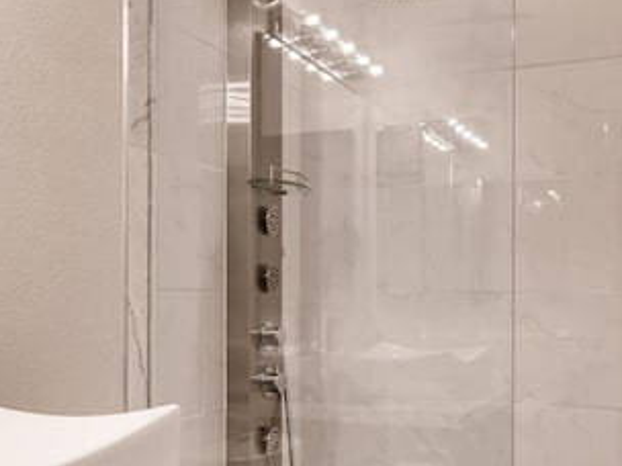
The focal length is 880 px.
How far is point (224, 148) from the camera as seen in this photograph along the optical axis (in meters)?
2.00

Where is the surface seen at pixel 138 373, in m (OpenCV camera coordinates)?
(-0.33, 0.27, 1.64)

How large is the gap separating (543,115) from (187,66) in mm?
992

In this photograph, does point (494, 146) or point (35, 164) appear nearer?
point (35, 164)

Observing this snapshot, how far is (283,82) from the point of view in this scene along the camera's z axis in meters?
2.08

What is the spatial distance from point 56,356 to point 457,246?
929 mm

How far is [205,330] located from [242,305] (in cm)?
12

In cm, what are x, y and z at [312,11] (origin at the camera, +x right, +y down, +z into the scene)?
(0, -52, 212)

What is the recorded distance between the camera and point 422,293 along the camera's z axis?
2.02 metres

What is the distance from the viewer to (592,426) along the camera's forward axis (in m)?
2.31

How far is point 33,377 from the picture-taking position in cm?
161

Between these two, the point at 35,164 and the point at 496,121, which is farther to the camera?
the point at 496,121

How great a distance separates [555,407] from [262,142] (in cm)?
103

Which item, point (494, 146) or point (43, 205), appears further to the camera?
point (494, 146)

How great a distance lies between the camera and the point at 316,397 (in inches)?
81.4

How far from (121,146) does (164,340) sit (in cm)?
40

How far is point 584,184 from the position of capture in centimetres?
235

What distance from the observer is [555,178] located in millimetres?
2346

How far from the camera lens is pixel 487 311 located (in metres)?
2.06

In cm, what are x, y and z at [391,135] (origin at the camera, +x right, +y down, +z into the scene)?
(18, -22, 205)

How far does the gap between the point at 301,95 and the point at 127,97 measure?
0.54 m
